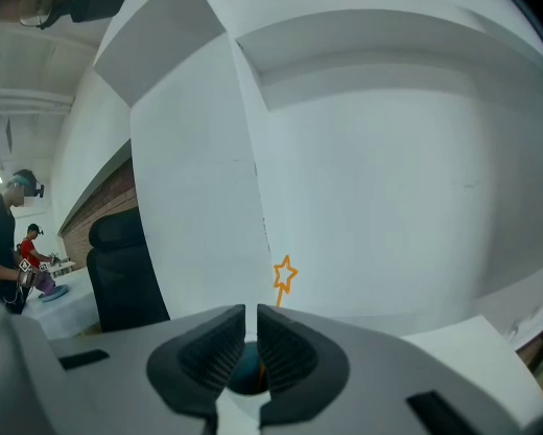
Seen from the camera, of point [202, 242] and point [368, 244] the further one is point [368, 244].
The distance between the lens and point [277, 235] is 32 cm.
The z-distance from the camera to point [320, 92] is 36 cm.
